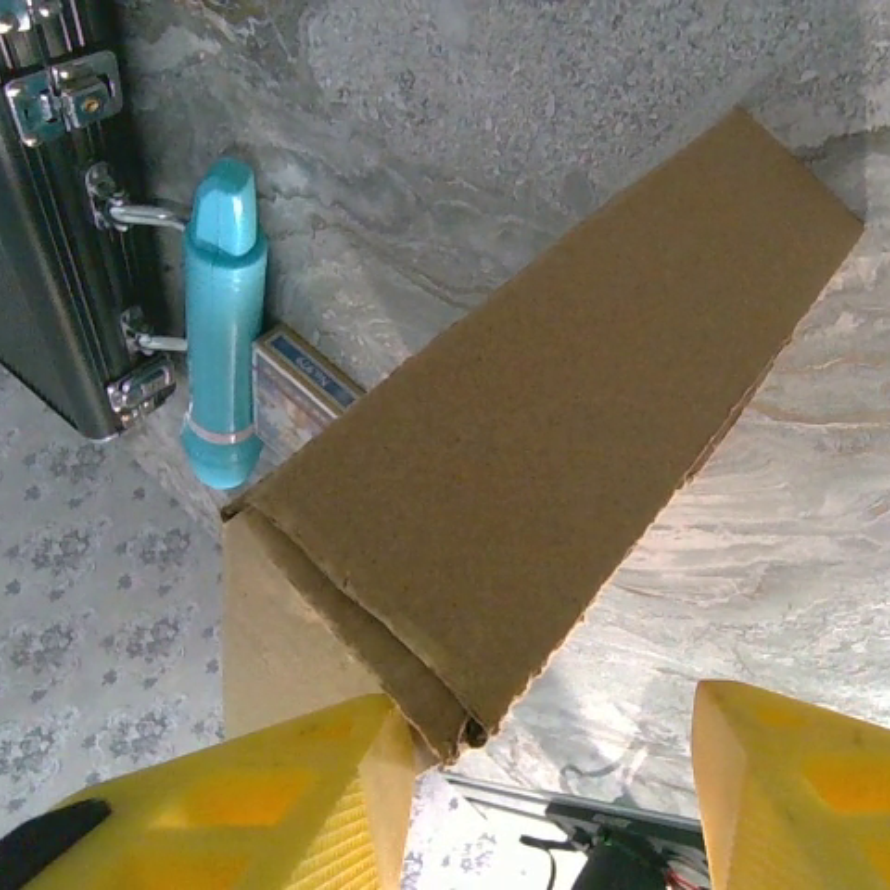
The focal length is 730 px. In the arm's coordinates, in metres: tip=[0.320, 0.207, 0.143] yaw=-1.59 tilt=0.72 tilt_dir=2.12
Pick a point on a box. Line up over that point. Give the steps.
Box: pixel (431, 546)
Where the gripper would land: (881, 269)
Gap right in the image ≈ -0.022 m
Gap up in the image ≈ 0.015 m (measured in the arm's xy plane; from this camera angle, the point appears below the landing spot)
Image right, in the arm's axes = (cos(yaw), sin(yaw)) = (cos(-1.59), sin(-1.59)) = (-0.019, -1.000)
Image up, in the arm's axes = (-sin(yaw), cos(yaw)) = (1.000, -0.019)
Move = gap right · image right + gap up · image up = -0.022 · (-0.019, -1.000) + 0.015 · (1.000, -0.019) = (0.015, 0.022) m
New position = tip + move = (0.320, 0.207) + (0.015, 0.022) = (0.335, 0.229) m
Length of the move = √(0.015² + 0.022²) = 0.027 m
Lined up already (within 0.02 m)? 0.027 ≥ 0.02, so no
